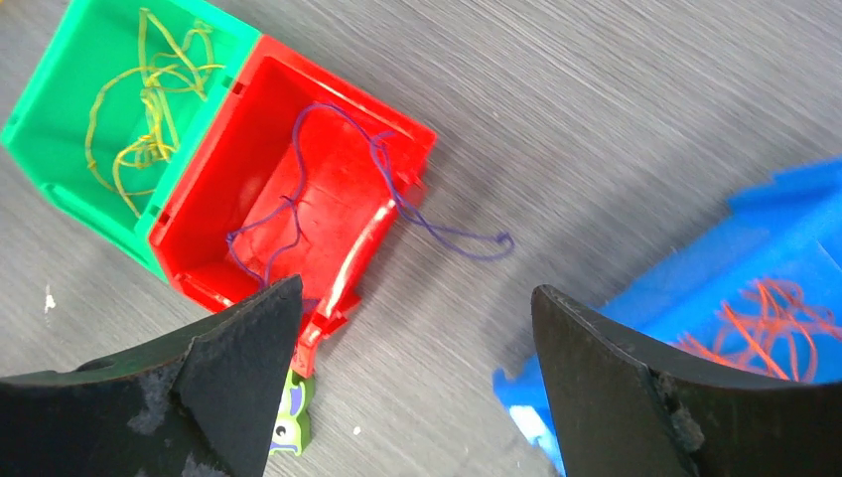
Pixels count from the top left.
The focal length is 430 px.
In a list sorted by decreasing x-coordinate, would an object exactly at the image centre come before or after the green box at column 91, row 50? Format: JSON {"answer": "before"}
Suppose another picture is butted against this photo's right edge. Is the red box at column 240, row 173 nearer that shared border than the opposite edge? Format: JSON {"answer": "no"}
